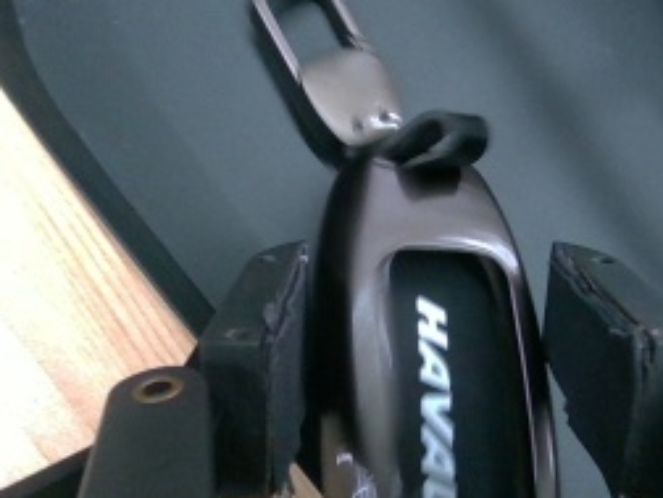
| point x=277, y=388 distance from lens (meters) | 0.074 |
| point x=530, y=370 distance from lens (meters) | 0.083 |
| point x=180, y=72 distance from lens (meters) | 0.132 |
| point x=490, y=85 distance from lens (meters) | 0.134 |
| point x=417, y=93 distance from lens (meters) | 0.133 |
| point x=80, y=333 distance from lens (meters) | 0.126 |
